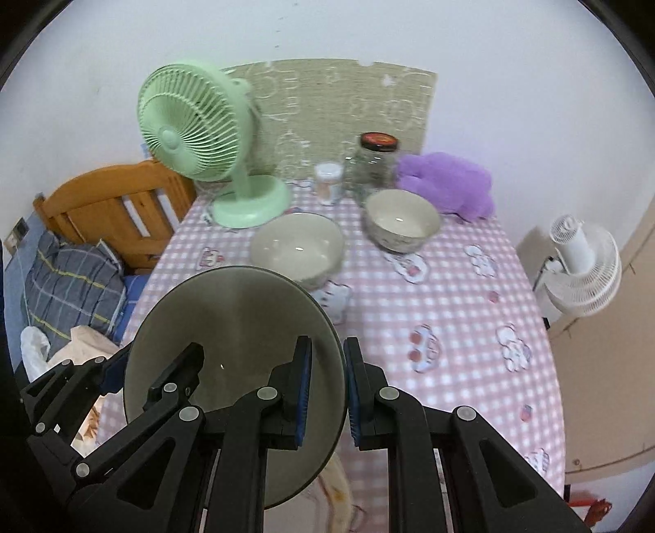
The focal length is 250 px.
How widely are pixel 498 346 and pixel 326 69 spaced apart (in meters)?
0.556

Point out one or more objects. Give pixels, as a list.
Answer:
- white fan [581,266]

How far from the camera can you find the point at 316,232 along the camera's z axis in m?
0.363

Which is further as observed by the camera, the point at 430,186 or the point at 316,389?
the point at 430,186

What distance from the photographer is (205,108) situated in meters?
0.229

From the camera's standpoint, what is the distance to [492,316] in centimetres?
33.3

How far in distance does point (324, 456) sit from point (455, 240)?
0.452 m

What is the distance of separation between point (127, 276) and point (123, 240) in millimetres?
144

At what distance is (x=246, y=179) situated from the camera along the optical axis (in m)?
0.448

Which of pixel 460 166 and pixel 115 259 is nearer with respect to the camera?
pixel 460 166

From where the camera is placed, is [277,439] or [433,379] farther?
[433,379]

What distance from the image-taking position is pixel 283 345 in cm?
13.5

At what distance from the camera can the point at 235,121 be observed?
0.845ft

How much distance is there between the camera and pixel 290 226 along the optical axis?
362 mm

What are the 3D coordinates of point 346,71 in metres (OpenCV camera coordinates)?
(0.040, -0.392, 0.352)

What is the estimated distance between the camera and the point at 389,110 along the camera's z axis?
1.340 feet

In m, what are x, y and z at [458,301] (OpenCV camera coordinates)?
(0.207, 0.031, 0.352)
